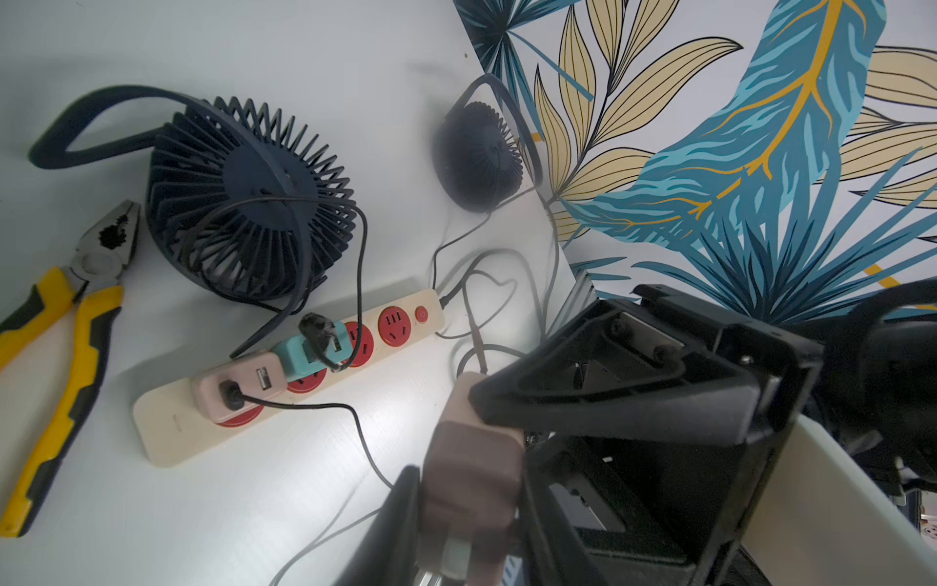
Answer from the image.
Of the free sockets and the power strip, the one with less distance to the fingertips is the power strip.
Compared with the fingertips, the dark fan sits off to the side by one hundred forty-eight millimetres to the left.
The depth of the dark fan is two hundred sixteen millimetres.
